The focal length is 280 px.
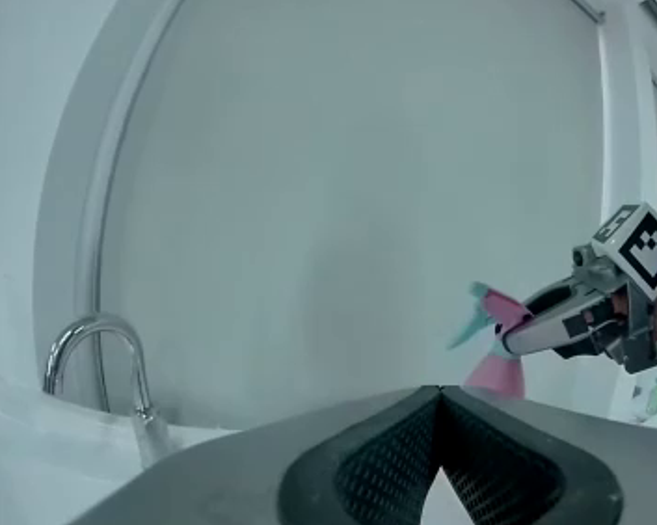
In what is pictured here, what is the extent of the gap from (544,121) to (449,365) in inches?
35.29

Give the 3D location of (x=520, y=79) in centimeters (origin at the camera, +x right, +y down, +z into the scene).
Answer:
(59.9, -64.0, 68.6)

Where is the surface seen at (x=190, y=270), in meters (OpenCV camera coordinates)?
(-0.305, 0.019, 0.642)

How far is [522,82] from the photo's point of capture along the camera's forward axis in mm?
689

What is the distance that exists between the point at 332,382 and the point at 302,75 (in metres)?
0.75

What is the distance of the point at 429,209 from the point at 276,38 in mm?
587

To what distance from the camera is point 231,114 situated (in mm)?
623

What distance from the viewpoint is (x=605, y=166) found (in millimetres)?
736

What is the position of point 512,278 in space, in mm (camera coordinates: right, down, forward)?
(555, 55, 733)

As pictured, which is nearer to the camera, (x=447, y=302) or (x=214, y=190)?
(x=214, y=190)

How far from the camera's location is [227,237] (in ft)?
2.12

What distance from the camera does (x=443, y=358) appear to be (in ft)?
2.37

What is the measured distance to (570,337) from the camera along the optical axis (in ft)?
0.58

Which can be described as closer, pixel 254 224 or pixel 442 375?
pixel 254 224

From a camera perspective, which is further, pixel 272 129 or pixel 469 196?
pixel 469 196

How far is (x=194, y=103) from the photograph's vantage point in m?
0.61

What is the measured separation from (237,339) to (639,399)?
6.936ft

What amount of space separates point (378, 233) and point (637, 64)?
141.5 centimetres

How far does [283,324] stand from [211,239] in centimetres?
24.7

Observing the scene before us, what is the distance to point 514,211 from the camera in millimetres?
718

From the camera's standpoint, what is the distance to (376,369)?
703 millimetres
